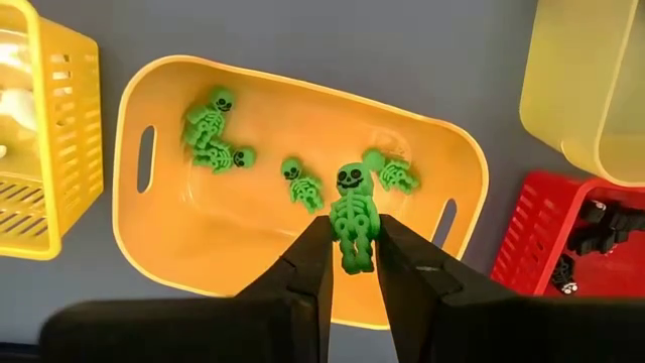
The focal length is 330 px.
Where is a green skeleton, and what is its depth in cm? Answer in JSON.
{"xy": [352, 218], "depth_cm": 9.7}
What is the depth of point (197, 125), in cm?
17.2
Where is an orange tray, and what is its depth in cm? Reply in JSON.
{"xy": [172, 237], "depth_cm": 17.0}
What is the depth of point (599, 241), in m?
0.192
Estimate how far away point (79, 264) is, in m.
0.215
